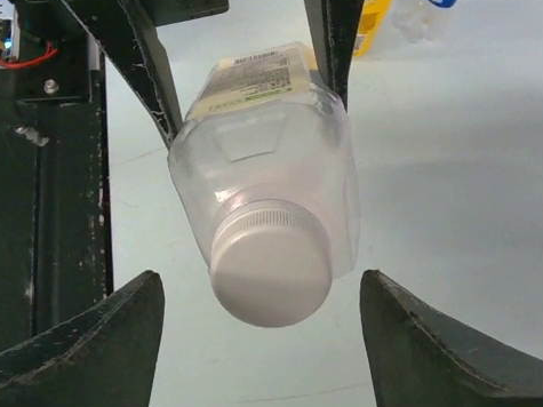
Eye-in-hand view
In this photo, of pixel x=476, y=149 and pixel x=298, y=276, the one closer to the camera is pixel x=298, y=276.
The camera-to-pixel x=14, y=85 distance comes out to 49.5 cm.
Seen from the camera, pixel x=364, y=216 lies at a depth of 49.2 cm.
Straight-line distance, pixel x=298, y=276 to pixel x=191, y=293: 29.7 cm.
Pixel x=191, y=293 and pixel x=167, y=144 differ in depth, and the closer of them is pixel x=167, y=144.
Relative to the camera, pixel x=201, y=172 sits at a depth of 18.1 cm.
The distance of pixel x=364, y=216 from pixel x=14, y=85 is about 37.7 cm.
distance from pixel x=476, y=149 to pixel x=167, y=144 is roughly 42.3 cm
